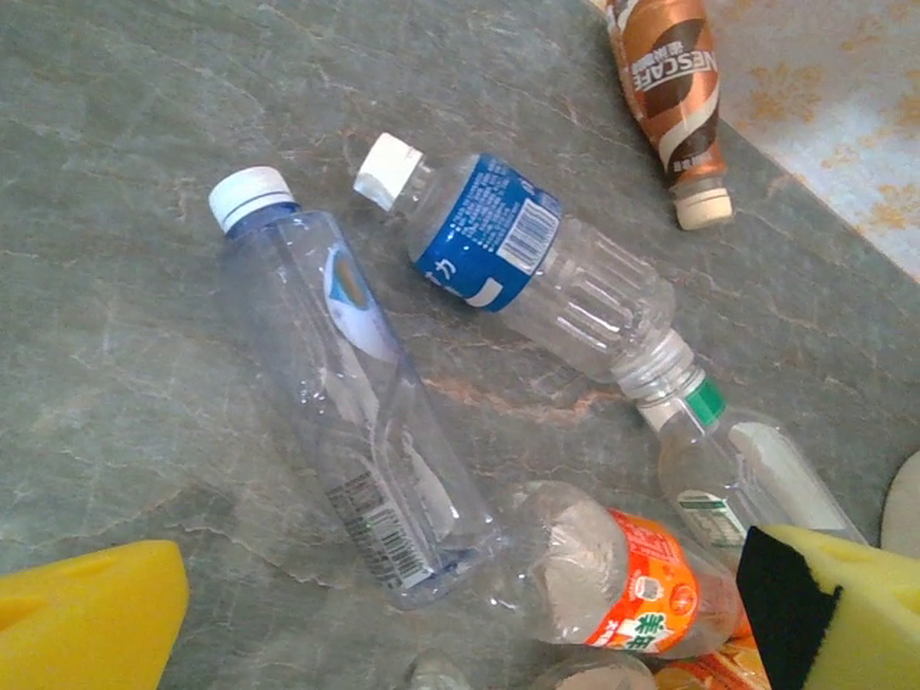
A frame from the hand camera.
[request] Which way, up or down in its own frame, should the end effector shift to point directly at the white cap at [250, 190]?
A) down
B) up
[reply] B
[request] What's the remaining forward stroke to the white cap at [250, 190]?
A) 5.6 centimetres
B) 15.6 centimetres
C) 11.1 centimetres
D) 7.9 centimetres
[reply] B
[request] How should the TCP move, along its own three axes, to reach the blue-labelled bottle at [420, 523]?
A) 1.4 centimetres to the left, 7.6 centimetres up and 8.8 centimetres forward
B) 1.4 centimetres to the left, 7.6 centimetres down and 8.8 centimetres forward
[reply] B
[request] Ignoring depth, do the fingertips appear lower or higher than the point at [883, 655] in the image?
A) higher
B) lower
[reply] A
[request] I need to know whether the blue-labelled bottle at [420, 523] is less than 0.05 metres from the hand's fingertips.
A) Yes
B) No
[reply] B
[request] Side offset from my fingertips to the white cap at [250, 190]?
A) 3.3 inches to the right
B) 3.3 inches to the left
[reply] B
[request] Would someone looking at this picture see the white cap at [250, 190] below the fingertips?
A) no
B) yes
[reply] A
